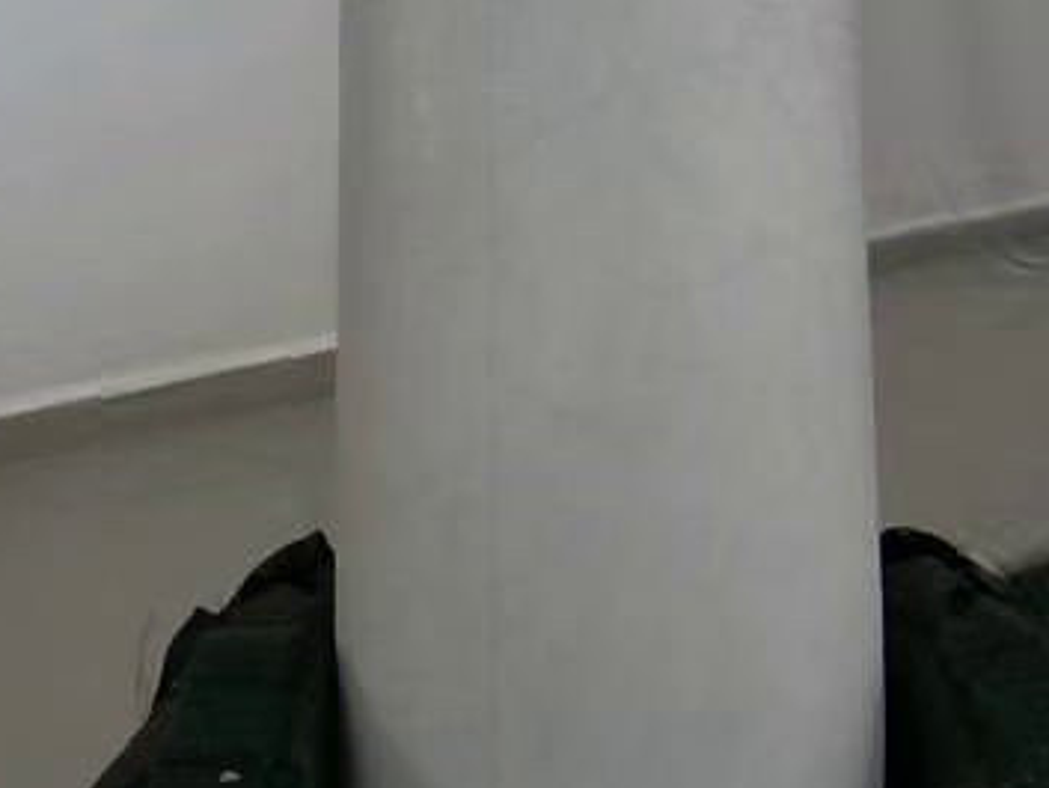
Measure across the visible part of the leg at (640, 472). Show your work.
Actual size ≈ 3.4 cm
Edges: (337, 472), (875, 472)
Apparent size = 875 − 337 = 538 px
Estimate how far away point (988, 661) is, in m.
0.071
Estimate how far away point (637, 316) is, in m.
0.068
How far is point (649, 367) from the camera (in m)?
0.068
